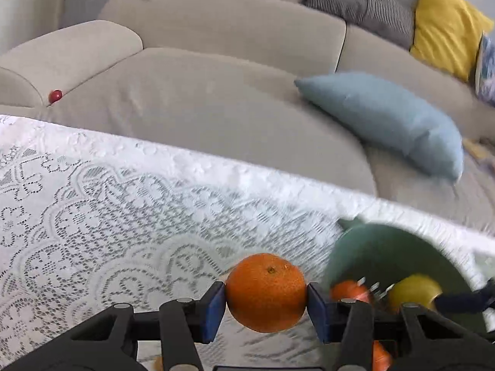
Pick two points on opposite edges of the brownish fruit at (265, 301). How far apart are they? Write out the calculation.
True span ~ 4.2 cm
Edge pixels: (265, 253), (265, 332)
Span in pixels = 332 - 253 = 79 px
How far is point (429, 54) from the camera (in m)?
0.940
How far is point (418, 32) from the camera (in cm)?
91.5
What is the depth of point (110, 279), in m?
0.239
